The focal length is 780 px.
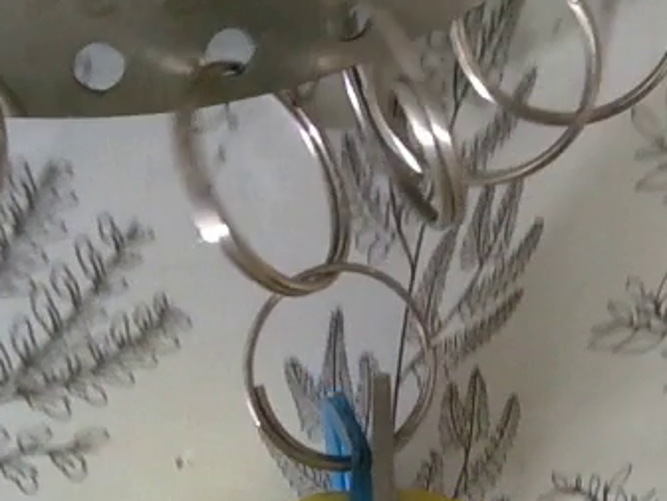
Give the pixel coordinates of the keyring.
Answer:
[296,283]

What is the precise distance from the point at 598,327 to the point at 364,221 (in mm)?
38

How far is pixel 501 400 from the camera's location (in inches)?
4.06

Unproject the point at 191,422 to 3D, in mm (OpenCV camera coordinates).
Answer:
(-17, 20, 92)

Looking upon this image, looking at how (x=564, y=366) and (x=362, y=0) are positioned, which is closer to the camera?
(x=362, y=0)

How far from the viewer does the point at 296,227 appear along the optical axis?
0.08 metres

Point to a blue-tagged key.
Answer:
(348, 484)

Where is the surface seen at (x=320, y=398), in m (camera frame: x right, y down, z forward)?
(-0.002, 0.018, 0.096)

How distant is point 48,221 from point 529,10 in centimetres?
5.3

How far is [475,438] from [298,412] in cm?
2.6

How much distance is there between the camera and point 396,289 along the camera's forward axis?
91 mm

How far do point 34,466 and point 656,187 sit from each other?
0.265ft

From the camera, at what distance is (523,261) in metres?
0.09

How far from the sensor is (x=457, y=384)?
10.0cm

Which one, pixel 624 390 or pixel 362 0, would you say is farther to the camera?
pixel 624 390

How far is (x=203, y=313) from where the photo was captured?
3.39 inches

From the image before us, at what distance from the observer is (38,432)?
0.09 meters

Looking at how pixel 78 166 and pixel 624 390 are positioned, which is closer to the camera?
pixel 78 166

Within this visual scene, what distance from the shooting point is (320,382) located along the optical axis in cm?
9.4
